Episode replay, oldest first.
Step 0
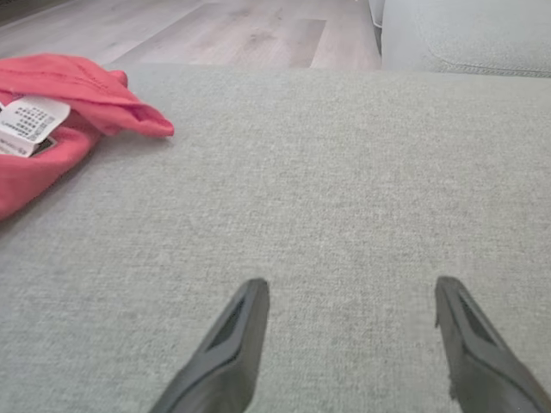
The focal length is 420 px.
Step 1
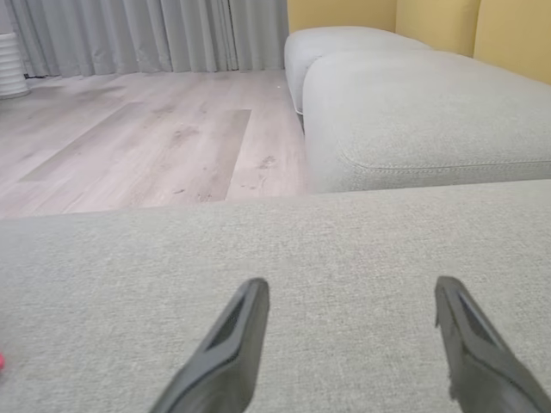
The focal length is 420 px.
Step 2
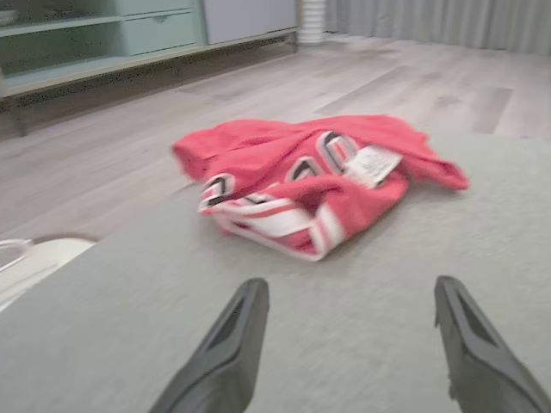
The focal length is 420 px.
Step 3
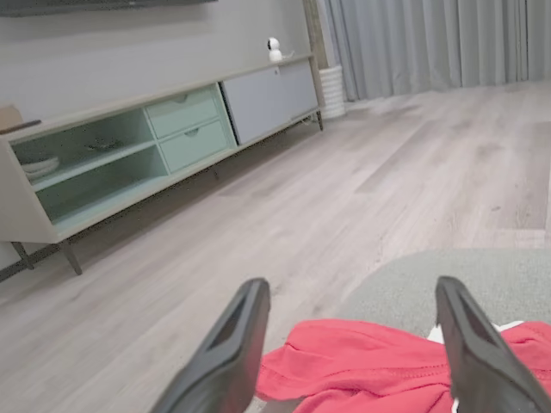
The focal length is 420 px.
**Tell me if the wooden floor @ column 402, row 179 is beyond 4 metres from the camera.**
no

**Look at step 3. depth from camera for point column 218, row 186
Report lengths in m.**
The depth is 2.258 metres.

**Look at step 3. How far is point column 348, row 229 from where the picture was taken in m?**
Roughly 1.373 metres from the viewpoint.

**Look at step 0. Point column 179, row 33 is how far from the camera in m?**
The depth is 2.049 metres.

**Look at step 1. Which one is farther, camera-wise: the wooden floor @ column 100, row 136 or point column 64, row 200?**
I think the wooden floor @ column 100, row 136.

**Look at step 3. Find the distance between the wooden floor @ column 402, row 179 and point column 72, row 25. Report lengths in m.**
Roughly 1.497 metres.

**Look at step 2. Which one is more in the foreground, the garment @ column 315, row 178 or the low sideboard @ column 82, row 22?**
The garment, I think.

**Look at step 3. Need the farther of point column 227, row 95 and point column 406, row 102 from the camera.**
That's point column 406, row 102.

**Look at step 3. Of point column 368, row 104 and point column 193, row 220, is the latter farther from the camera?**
no

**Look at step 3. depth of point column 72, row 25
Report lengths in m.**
Roughly 1.959 metres from the viewpoint.

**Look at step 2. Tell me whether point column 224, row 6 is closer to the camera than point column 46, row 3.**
no

